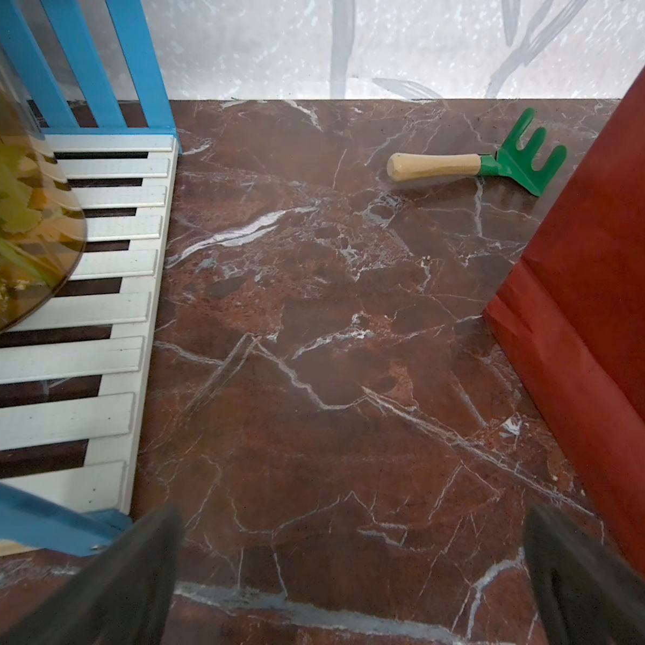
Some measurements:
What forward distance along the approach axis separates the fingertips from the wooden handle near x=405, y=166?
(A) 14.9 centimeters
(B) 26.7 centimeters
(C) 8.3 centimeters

B

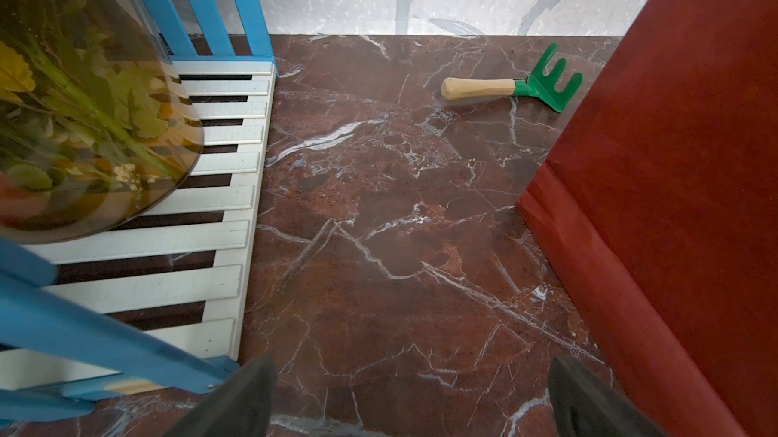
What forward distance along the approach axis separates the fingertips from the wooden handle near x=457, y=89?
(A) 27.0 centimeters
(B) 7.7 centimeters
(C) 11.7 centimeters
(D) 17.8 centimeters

A

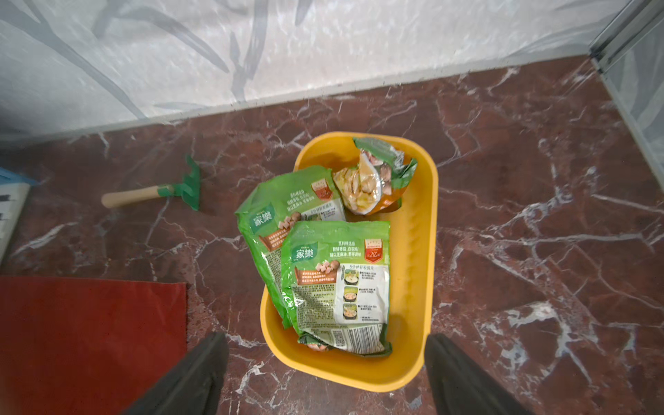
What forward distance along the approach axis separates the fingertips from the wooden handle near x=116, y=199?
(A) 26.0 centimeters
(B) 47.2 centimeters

A

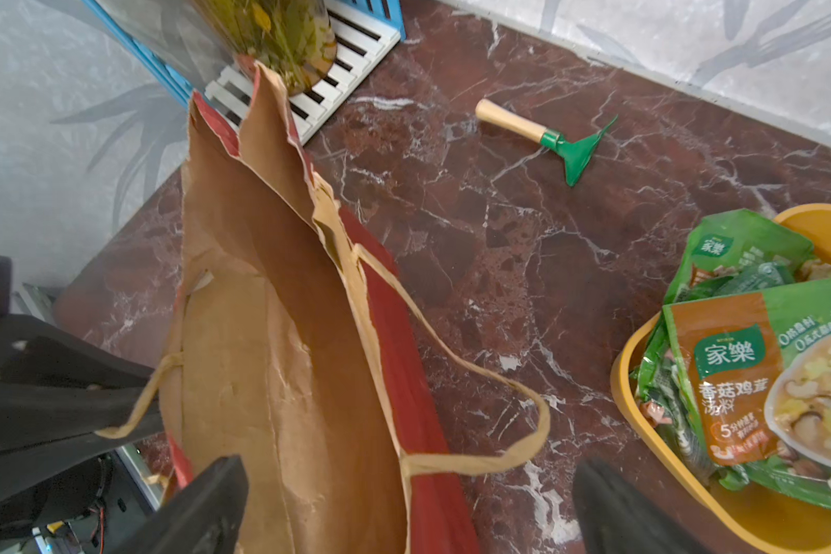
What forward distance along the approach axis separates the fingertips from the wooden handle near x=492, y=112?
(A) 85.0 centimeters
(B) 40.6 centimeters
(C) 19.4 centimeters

B

